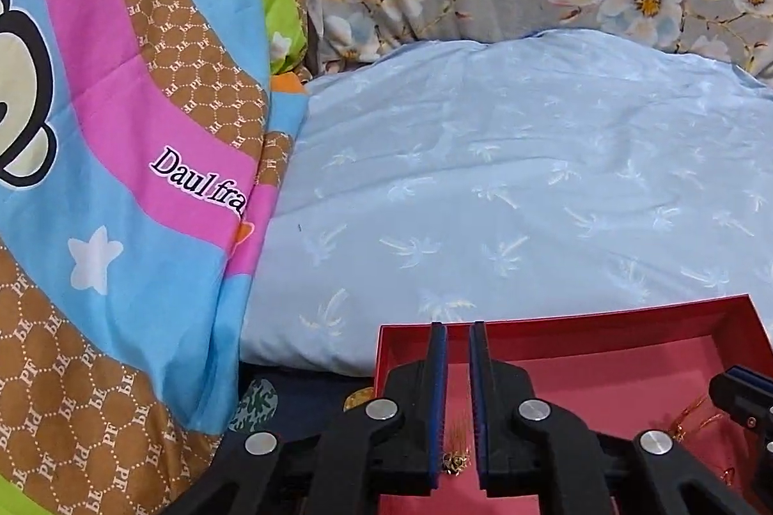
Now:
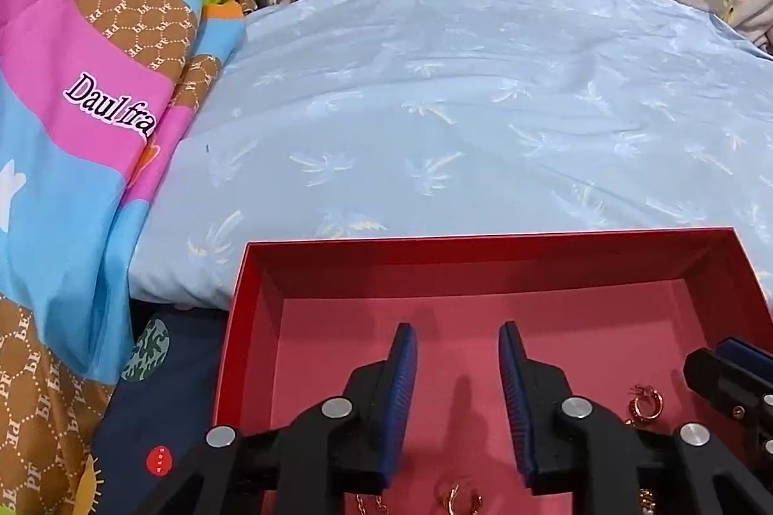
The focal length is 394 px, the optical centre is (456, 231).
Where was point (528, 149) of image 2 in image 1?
[582, 231]
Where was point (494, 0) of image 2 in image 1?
[534, 71]
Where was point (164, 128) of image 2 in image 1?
[254, 205]
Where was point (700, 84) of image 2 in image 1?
[726, 145]
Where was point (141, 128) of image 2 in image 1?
[234, 206]
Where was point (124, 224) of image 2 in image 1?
[231, 296]
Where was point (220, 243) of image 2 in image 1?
[332, 318]
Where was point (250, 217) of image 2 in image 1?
[355, 295]
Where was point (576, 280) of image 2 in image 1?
[627, 343]
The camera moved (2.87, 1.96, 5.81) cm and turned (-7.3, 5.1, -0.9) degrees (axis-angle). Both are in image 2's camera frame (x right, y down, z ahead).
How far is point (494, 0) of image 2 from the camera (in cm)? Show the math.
In image 1: (534, 71)
Lens distortion: too large to triangulate
Depth by eye ~ 64.8 cm
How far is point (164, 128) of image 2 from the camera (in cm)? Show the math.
In image 1: (254, 205)
Lens distortion: too large to triangulate
Depth by eye ~ 26.9 cm
